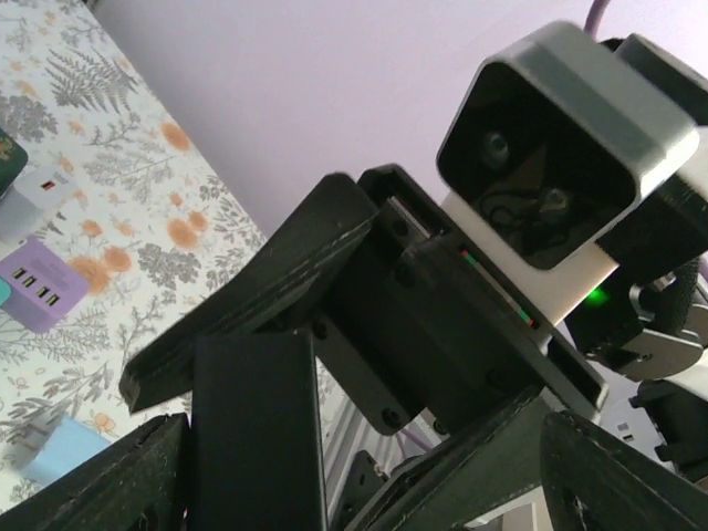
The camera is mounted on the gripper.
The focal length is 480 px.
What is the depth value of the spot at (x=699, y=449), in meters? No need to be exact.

0.39m

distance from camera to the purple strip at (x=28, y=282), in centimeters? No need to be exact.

38cm

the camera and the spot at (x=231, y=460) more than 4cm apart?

Yep

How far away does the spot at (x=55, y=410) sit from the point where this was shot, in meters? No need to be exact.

0.37m

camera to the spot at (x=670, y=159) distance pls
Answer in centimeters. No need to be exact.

9cm

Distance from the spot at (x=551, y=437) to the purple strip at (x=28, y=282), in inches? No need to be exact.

16in

